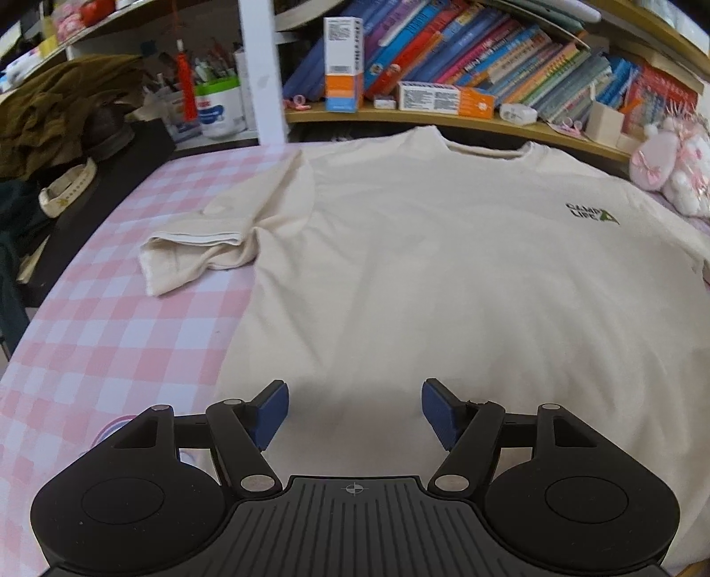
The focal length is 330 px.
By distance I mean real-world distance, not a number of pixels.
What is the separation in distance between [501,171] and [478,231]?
0.508ft

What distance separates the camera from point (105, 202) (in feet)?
1.05

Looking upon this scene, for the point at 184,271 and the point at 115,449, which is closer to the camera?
the point at 115,449

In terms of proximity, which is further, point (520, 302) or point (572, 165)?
point (572, 165)

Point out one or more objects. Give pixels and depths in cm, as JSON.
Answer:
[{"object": "cap", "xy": [107, 131], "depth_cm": 31.2}, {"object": "small dark chest logo", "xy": [593, 214], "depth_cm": 31.0}, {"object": "pink checked cloth", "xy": [111, 329], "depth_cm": 20.5}, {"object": "cream T-shirt", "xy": [444, 266], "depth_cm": 24.6}]

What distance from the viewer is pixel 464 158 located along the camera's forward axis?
387mm

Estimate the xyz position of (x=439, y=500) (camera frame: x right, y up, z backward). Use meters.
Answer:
(0.016, -0.037, -0.054)

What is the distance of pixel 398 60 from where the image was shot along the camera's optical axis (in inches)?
15.55

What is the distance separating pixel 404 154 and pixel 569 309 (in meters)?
0.28

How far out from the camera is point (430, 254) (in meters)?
0.26

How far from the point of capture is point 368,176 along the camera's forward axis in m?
0.34

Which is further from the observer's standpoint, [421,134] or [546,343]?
[421,134]

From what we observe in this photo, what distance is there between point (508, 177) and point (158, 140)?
507mm

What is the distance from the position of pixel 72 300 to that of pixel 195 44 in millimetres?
553

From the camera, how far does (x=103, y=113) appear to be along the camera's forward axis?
0.960 feet

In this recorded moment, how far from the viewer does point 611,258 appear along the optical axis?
0.26 meters

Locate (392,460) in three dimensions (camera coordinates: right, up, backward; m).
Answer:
(0.018, -0.076, -0.152)

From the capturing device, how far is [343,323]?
21.2 cm
